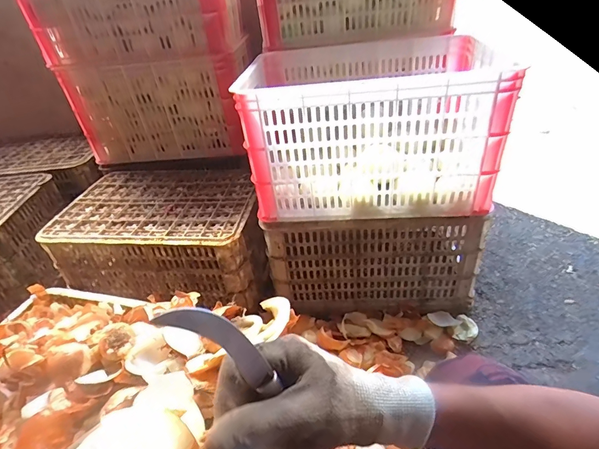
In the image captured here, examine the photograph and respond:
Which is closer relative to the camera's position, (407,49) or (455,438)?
(455,438)

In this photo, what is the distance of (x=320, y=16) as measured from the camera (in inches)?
35.11

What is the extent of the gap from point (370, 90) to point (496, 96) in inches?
8.28

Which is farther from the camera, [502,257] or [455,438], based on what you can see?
[502,257]

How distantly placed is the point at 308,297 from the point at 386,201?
33.2cm

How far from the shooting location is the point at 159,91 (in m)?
1.01

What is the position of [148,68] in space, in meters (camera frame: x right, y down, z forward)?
(-0.404, -0.419, 0.966)

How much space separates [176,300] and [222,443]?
43.7 centimetres

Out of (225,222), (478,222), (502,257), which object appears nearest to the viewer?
(478,222)

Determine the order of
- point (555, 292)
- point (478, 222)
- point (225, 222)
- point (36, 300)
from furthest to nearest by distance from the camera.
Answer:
1. point (555, 292)
2. point (225, 222)
3. point (478, 222)
4. point (36, 300)

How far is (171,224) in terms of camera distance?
875mm

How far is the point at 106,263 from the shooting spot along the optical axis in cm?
90.2

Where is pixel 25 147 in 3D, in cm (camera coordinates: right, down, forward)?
(-104.6, -29.4, 137.6)

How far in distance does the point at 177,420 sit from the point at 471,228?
73.8 cm

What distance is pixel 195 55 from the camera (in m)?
0.95

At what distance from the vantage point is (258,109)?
65.0 centimetres

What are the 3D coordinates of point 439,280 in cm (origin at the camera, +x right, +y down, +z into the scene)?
(34.6, 13.8, 89.0)

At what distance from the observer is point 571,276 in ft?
3.47

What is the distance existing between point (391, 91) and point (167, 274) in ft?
2.16

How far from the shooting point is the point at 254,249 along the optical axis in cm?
94.2

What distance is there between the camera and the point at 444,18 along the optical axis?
891mm

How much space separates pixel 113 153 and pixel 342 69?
75.8 centimetres

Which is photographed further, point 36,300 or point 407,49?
point 407,49
